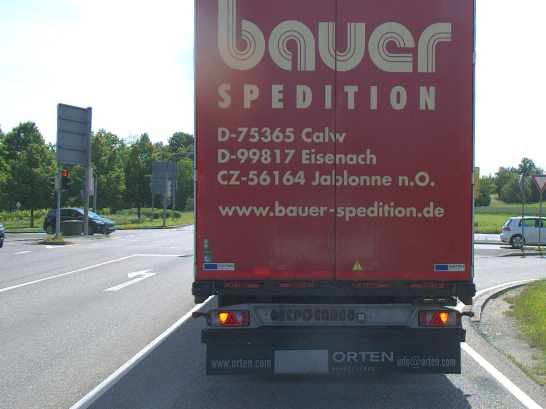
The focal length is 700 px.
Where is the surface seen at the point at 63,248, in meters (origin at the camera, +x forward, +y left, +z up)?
(27.79, 8.02, -1.62)

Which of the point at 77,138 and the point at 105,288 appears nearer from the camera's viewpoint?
the point at 105,288

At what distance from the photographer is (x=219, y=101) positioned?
6.33m

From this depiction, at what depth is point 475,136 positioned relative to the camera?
6.41m

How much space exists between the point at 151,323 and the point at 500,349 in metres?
4.73

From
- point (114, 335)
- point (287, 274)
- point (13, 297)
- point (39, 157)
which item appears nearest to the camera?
point (287, 274)

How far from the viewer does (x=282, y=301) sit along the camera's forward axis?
6889 mm

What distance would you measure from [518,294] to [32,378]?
1024cm

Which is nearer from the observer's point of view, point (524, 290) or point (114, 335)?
point (114, 335)

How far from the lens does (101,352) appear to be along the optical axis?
780 cm

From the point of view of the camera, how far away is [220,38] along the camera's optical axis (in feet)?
20.7

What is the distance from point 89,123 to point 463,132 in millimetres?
32890

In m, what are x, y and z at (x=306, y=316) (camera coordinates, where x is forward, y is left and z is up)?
(6.48, -0.31, -0.99)

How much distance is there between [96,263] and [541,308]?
42.5 ft

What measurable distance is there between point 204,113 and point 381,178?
5.55ft

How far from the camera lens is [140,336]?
886cm

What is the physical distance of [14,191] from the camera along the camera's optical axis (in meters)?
74.9

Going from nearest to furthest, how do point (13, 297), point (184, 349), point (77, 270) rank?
point (184, 349) < point (13, 297) < point (77, 270)

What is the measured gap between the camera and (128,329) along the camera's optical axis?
30.8ft

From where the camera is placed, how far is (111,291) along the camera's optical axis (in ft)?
44.9

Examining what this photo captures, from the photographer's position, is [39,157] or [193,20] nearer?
[193,20]

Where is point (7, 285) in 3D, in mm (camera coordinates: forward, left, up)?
(14586, 5321, -1561)

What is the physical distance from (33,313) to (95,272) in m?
7.04
